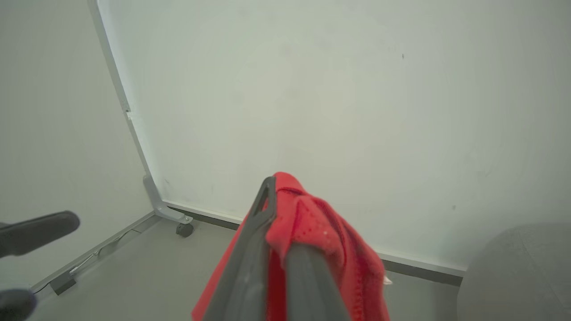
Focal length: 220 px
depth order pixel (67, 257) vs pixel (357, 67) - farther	Pixel (67, 257)
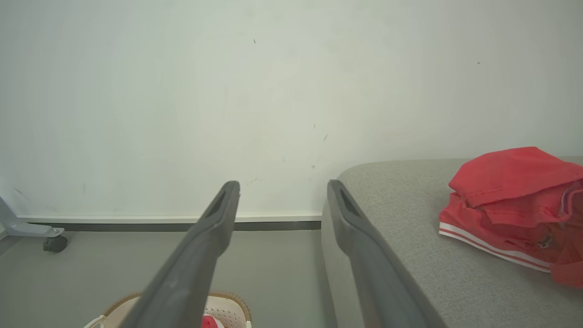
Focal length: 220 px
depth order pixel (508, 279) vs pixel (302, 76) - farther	Pixel (302, 76)
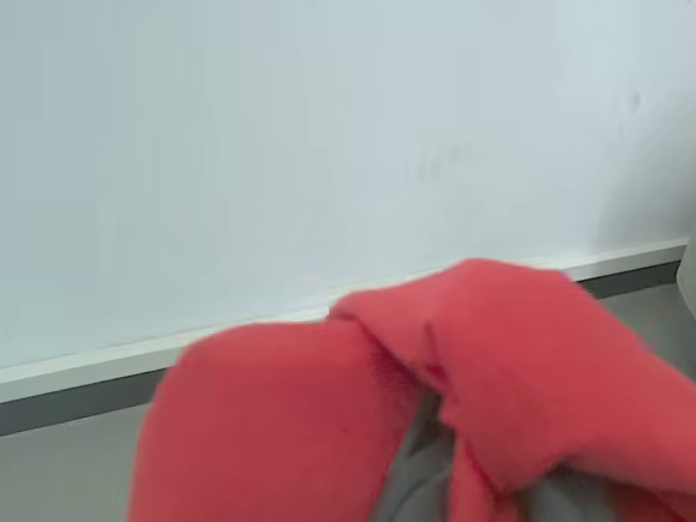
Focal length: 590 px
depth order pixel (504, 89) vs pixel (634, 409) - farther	Pixel (504, 89)
